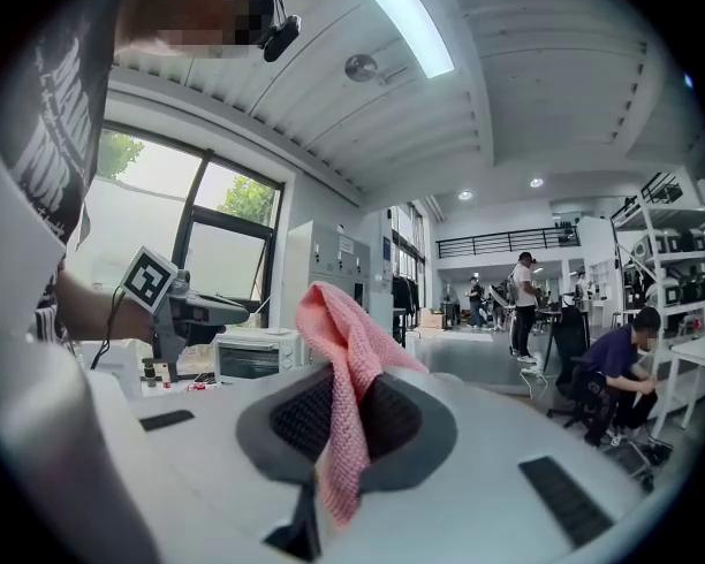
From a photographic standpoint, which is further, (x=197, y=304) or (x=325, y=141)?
(x=325, y=141)

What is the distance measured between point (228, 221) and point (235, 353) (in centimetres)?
136.0

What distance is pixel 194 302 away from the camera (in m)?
0.199

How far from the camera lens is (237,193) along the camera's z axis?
153.1 cm

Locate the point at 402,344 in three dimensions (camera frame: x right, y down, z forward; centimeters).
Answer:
(87.4, 109.8, 287.9)

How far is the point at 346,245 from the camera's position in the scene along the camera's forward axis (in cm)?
171.9

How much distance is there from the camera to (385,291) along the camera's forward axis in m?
3.168

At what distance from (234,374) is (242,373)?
0.150 ft

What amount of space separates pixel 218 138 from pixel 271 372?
6.505 ft

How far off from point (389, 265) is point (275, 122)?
287.8cm

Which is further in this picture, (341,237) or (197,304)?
(341,237)

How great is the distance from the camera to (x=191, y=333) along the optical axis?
223 millimetres

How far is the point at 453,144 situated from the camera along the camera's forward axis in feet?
4.724

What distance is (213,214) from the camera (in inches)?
51.27

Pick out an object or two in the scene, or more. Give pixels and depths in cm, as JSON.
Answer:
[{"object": "pink cloth", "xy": [350, 378], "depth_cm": 9.6}]

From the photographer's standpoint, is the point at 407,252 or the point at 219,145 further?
the point at 407,252

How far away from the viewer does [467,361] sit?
216.5 centimetres

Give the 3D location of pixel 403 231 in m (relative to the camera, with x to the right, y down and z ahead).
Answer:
(1.521, -1.480, 4.907)
